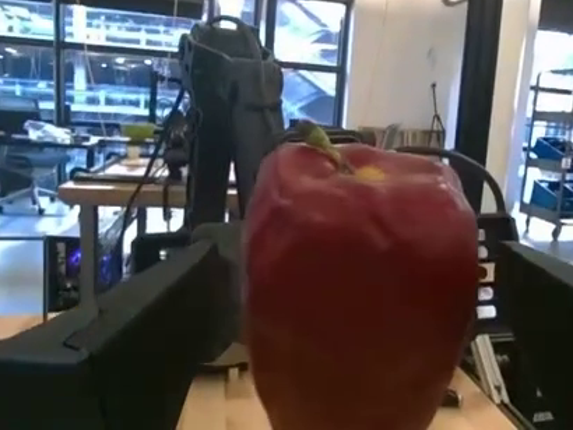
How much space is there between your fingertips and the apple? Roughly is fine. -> About 2 cm
